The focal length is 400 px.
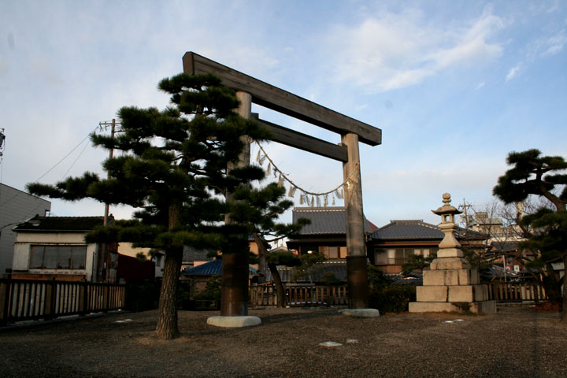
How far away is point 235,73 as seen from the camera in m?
8.18

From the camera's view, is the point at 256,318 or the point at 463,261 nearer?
the point at 256,318

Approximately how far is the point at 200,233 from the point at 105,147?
2.21 meters

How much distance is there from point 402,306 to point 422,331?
168 inches

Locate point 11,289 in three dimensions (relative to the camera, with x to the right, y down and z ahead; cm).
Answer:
(-476, 176, 703)

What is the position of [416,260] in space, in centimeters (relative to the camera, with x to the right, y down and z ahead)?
(702, 377, 2123)

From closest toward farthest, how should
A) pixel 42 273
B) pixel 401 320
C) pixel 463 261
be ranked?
pixel 401 320
pixel 463 261
pixel 42 273

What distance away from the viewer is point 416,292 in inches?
418

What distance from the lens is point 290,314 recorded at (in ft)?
31.5

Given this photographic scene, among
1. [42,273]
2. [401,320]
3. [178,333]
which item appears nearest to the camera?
[178,333]

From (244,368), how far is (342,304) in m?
10.6

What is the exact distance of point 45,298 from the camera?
26.9 feet

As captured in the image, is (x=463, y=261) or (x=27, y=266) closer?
(x=463, y=261)

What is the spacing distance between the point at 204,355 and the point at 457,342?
3.47 meters

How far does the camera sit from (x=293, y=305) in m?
14.1

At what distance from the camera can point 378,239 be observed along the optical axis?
2441 centimetres

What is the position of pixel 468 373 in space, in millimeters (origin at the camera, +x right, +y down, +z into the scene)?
(1818, 1810, 3936)

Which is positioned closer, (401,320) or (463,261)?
(401,320)

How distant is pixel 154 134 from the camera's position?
19.7 ft

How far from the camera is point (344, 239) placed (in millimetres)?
24531

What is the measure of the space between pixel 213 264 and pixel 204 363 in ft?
50.5

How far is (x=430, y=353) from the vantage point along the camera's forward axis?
15.8 feet

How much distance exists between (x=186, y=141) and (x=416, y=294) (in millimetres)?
8123
